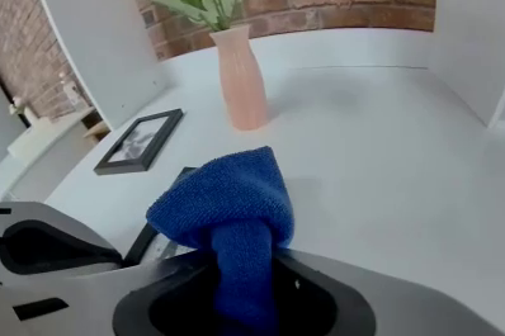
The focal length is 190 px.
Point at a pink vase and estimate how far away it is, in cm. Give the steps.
Position in the image: (240, 75)
Opposite edges: (228, 29), (253, 128)
Apparent size = √((253 - 228)² + (128 - 29)²) = 102 px
Physical size ≈ 12.5 cm
Depth = focal length · physical size / apparent size = 190 · 12.5 / 102 = 23.3 cm
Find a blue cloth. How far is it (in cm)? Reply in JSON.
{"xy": [231, 208], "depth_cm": 8.9}
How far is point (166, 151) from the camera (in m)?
0.272
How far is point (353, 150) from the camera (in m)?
0.193
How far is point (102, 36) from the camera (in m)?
0.328
